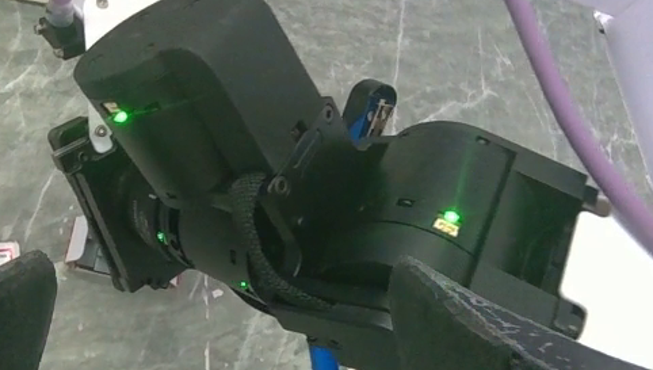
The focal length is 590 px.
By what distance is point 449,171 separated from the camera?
194mm

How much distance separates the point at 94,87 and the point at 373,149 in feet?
0.342

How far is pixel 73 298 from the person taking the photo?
386mm

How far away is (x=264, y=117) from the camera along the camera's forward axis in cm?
18.6

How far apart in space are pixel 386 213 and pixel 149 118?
8.1cm

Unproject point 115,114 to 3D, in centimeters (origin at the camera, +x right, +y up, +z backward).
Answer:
(-6.9, 2.3, -18.3)

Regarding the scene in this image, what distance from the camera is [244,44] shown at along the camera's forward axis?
17.8cm

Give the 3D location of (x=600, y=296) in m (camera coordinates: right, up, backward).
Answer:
(0.078, -0.032, -0.179)

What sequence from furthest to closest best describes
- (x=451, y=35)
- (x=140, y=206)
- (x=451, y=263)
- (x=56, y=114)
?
(x=451, y=35) → (x=56, y=114) → (x=140, y=206) → (x=451, y=263)

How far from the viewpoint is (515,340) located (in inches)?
3.69

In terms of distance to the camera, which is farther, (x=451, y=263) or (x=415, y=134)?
(x=415, y=134)

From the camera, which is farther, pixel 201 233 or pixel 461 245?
pixel 201 233

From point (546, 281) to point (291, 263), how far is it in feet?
0.261

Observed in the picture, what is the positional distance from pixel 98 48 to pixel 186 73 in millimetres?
50

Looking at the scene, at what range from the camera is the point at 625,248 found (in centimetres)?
18.9

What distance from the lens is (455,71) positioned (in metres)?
0.698

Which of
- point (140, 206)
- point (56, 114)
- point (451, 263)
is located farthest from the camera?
point (56, 114)

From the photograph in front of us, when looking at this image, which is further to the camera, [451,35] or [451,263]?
[451,35]

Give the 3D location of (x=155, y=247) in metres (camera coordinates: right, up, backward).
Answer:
(-0.083, -0.030, -0.273)

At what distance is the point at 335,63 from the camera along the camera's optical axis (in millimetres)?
606

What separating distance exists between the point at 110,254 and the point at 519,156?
21.3cm

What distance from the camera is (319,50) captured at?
60.1 centimetres

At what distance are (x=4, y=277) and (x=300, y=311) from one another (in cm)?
10.6
